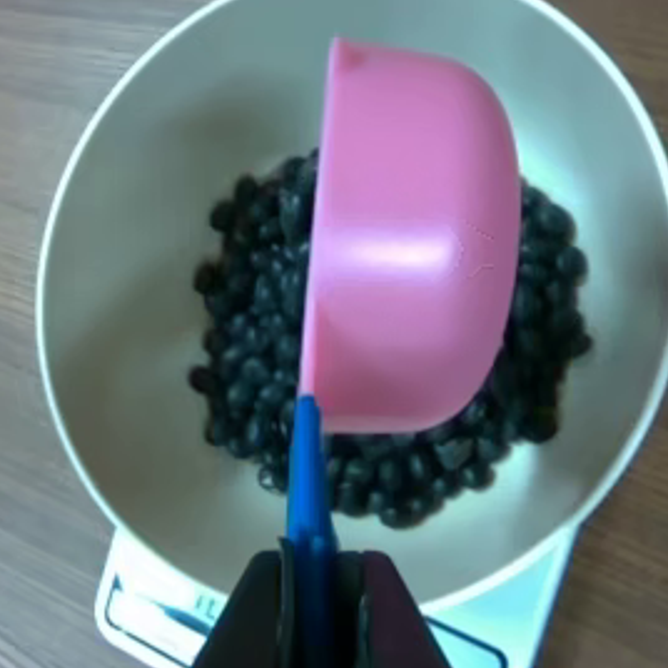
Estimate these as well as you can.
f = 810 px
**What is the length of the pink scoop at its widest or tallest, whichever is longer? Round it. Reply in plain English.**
It comes to about 6 centimetres.

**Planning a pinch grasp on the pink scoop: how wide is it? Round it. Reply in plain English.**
Roughly 3 centimetres.

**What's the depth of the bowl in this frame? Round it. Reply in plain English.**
25 centimetres.

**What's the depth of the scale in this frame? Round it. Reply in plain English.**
29 centimetres, roughly.

